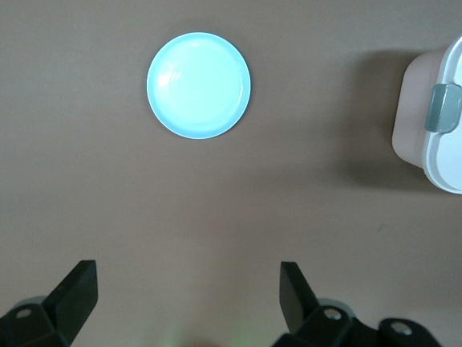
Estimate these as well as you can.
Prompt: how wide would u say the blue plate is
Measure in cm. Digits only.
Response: 18.6

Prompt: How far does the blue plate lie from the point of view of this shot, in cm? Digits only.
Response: 56.3

